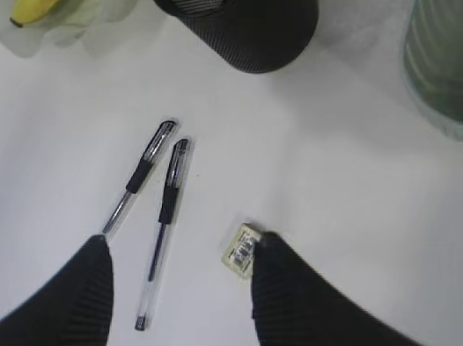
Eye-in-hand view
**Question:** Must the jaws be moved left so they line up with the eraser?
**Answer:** Nope

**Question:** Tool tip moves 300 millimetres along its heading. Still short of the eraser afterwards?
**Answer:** Nope

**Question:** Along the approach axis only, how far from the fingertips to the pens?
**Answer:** Around 189 millimetres

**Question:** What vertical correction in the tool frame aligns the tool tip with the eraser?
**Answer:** 112 millimetres down

